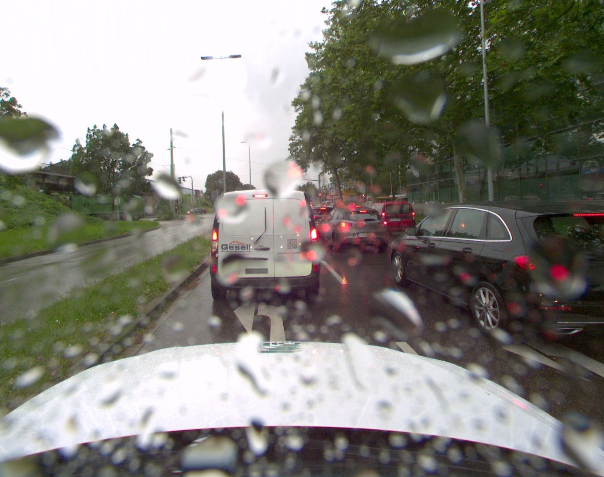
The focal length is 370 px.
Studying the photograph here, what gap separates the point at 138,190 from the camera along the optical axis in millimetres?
30640

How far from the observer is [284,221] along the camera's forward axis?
18.4ft

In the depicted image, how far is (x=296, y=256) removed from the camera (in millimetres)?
5654

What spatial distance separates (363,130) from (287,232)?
48.6 ft

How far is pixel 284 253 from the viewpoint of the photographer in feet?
18.5

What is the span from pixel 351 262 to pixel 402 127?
12305mm

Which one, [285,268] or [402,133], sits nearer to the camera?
[285,268]

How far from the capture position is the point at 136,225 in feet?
108

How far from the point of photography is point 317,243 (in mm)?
5796

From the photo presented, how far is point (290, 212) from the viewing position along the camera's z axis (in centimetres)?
562

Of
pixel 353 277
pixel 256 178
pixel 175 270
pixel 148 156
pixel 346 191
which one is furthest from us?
pixel 346 191

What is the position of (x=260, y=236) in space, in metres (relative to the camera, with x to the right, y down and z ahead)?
(-0.63, -0.03, 5.58)

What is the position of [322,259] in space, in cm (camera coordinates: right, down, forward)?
(31, 31, 572)

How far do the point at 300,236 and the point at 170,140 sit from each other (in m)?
50.4

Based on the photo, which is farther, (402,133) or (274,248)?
(402,133)

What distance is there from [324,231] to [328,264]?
1.67 feet

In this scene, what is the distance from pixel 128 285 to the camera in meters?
5.74

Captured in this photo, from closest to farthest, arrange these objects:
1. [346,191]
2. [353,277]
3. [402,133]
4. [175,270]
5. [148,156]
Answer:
[175,270], [353,277], [402,133], [148,156], [346,191]

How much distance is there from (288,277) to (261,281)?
1.39 feet

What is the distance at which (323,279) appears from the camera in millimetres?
5680

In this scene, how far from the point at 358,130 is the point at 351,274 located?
389 inches

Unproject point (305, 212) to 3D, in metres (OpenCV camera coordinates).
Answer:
(0.06, -0.39, 5.66)

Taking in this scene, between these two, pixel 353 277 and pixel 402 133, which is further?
pixel 402 133
